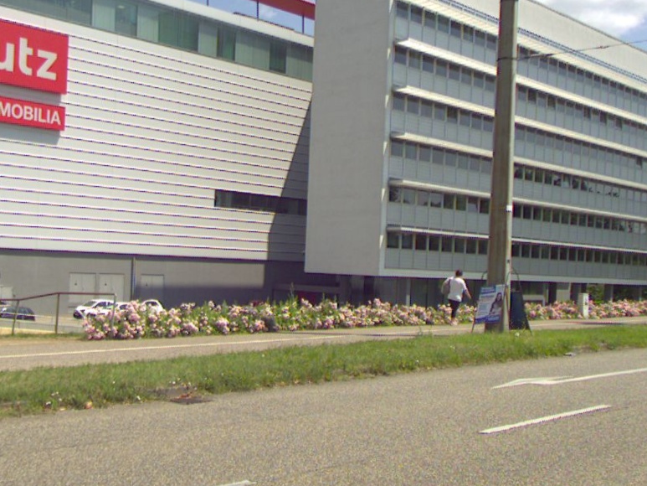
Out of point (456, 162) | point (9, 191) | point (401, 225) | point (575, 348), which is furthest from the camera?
point (456, 162)

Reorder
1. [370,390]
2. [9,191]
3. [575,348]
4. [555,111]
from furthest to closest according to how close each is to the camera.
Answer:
[555,111] > [9,191] > [575,348] > [370,390]

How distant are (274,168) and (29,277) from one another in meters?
27.5

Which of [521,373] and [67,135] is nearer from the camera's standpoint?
[521,373]

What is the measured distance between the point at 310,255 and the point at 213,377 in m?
58.1

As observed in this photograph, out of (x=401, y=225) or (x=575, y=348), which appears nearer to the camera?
(x=575, y=348)

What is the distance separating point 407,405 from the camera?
9.72m

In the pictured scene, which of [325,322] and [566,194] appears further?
[566,194]

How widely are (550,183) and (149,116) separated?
1504 inches

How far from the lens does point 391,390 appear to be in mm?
10886

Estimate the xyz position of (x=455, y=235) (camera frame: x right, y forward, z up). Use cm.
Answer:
(1051, 7116, 60)

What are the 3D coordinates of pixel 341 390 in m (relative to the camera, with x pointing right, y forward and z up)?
(0.20, 10.75, -1.81)

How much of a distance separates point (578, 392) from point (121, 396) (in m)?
5.97

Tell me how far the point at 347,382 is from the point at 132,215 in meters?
57.7

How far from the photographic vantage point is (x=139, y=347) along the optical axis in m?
13.6

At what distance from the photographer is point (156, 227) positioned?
6874 centimetres

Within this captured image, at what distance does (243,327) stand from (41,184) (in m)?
47.1

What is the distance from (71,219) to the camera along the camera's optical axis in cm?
6236

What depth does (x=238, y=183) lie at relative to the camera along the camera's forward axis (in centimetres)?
7568

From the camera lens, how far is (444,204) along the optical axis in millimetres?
70007

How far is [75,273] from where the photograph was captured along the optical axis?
63007 mm

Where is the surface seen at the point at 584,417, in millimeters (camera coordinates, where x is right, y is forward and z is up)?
(2655, 9212, -1750)

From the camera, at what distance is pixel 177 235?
7038cm
